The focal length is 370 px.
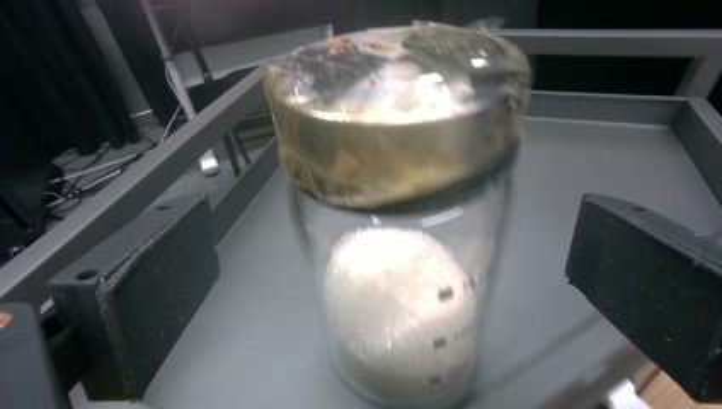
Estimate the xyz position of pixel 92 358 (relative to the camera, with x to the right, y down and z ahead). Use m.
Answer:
(-0.044, 0.025, 0.060)

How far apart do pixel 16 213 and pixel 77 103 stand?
64.9cm

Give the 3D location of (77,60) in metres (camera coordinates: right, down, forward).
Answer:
(-1.202, -0.611, 1.552)

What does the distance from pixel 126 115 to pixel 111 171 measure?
0.974ft

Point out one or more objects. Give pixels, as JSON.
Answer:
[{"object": "clear glass jar", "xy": [399, 256]}, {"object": "grey metal tray", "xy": [256, 339]}]

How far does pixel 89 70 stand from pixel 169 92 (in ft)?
1.04

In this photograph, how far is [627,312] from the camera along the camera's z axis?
3.16 inches

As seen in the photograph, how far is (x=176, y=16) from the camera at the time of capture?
1415 millimetres

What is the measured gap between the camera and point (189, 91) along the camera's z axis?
1.70 metres

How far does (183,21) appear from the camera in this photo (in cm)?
144.1

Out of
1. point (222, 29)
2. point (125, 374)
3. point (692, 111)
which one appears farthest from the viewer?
point (222, 29)

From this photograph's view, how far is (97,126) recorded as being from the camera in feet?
5.76

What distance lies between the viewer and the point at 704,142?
258 millimetres

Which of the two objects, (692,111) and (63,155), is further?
(63,155)

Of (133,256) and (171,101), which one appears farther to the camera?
(171,101)

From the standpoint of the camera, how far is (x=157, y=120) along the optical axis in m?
1.87

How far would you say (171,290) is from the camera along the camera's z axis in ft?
0.25

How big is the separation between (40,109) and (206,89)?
2.316 feet
